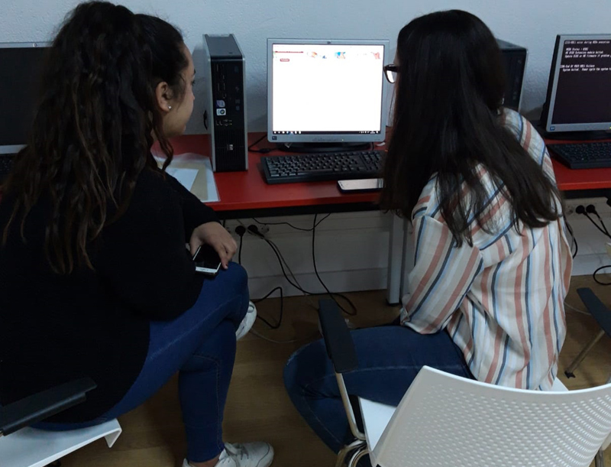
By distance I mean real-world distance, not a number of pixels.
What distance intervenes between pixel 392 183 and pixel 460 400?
1.97 ft

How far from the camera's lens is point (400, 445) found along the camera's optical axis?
38.2 inches

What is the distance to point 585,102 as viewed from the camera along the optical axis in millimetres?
2002

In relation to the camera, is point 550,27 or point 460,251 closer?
point 460,251

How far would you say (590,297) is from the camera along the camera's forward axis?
4.24ft

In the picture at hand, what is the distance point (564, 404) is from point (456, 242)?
0.39m

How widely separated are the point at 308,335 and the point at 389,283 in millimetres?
391

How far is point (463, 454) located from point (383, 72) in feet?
4.24

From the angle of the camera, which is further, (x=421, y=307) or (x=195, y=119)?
(x=195, y=119)

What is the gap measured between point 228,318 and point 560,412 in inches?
33.0

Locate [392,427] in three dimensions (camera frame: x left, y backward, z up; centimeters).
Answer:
(-14, -94, -32)

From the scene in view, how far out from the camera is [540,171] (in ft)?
3.94

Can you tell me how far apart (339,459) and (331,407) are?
0.43 ft

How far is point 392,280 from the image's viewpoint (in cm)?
229

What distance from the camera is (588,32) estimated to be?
7.08 ft

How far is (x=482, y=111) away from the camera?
3.80 ft

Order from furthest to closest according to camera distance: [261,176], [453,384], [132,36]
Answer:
[261,176] > [132,36] > [453,384]

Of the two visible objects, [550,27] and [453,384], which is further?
[550,27]

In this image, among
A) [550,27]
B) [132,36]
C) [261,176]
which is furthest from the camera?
[550,27]

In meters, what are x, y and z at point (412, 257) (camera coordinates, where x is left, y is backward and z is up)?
(-0.42, -2.27, -0.10)

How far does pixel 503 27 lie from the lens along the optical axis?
83.0 inches

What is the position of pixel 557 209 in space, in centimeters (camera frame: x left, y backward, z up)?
(-52, -118, 5)

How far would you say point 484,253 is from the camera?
3.66 ft
